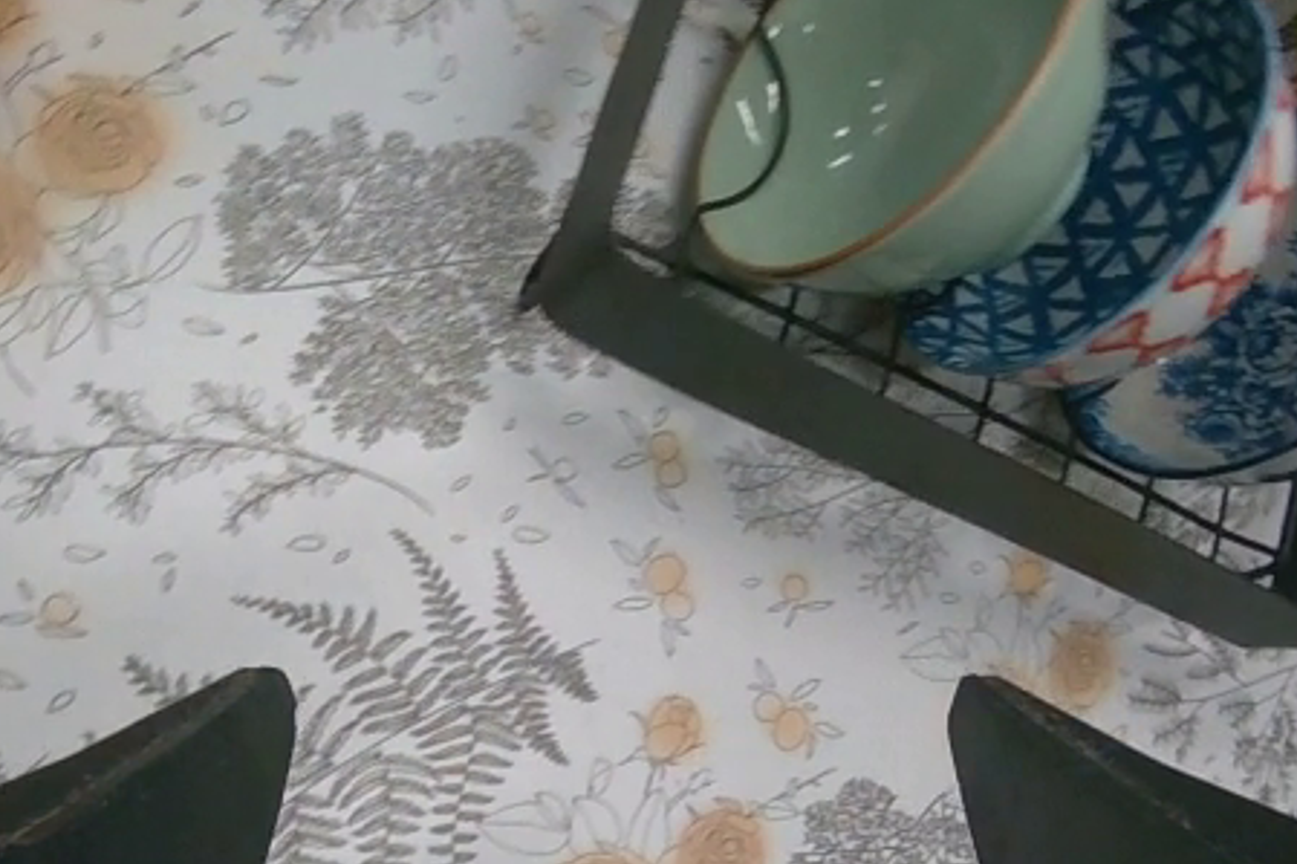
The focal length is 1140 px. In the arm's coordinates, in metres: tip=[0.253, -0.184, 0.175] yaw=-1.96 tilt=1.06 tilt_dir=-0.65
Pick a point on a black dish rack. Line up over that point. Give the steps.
Black dish rack: pixel (830, 379)
Going straight down, the gripper lands at: (374, 702)
Offset right in the picture ≈ 0.089 m
Offset up in the picture ≈ 0.075 m
Picture right, in the arm's axes = (cos(yaw), sin(yaw)) = (cos(-1.96), sin(-1.96)) = (-0.379, -0.925)
Picture up, in the arm's axes = (-sin(yaw), cos(yaw)) = (0.925, -0.379)
Move = offset right × picture right + offset up × picture up = 0.089 × (-0.379, -0.925) + 0.075 × (0.925, -0.379) = (0.036, -0.111) m
Target = tip + move = (0.253, -0.184) + (0.036, -0.111) = (0.289, -0.295) m
Distance to move = √(0.036² + (-0.111)²) = 0.117 m
Lined up already (within 0.02 m)? 0.117 ≥ 0.02, so no
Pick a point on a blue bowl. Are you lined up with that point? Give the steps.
Blue bowl: pixel (1182, 145)
Going straight down, the gripper lands at: (374, 702)
Offset right in the picture ≈ 0.171 m
Offset up in the picture ≈ 0.136 m
Picture right, in the arm's axes = (cos(yaw), sin(yaw)) = (cos(-1.96), sin(-1.96)) = (-0.379, -0.925)
Picture up, in the arm's axes = (-sin(yaw), cos(yaw)) = (0.925, -0.379)
Move = offset right × picture right + offset up × picture up = 0.171 × (-0.379, -0.925) + 0.136 × (0.925, -0.379) = (0.061, -0.210) m
Target = tip + move = (0.253, -0.184) + (0.061, -0.210) = (0.314, -0.394) m
Distance to move = √(0.061² + (-0.210)²) = 0.219 m
Lined up (within 0.02 m)? 0.219 ≥ 0.02, so no
